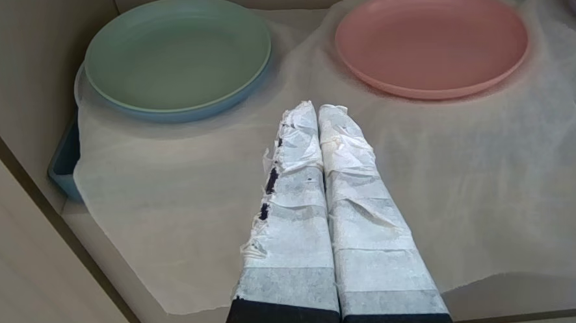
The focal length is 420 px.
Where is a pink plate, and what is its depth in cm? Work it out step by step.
Location: (432, 41)
Edges: (336, 46), (527, 41)
Apparent size = sqrt((527 - 336)**2 + (46 - 41)**2) = 191 px
Actual size ~ 19.9 cm
Distance from the camera = focal length * actual size / apparent size = 420 * 19.9 / 191 = 43.8 cm
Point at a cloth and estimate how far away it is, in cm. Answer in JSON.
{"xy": [539, 177], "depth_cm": 41.5}
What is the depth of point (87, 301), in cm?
50.6
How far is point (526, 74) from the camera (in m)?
0.418
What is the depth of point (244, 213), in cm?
42.2
